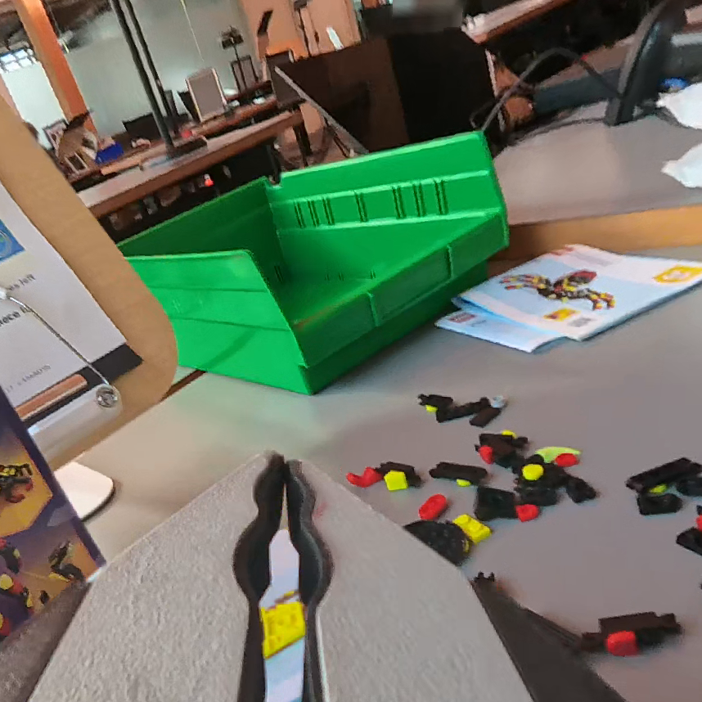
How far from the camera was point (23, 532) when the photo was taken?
0.249 metres

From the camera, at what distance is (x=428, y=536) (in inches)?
10.50

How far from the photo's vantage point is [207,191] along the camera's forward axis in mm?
2175

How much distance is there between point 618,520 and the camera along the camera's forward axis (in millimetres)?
256

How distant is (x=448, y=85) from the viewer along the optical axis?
101.5 cm

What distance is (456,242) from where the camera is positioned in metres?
0.496

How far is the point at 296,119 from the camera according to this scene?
244.3 cm

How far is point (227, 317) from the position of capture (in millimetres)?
471

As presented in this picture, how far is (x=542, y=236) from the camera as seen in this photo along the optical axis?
0.567 metres
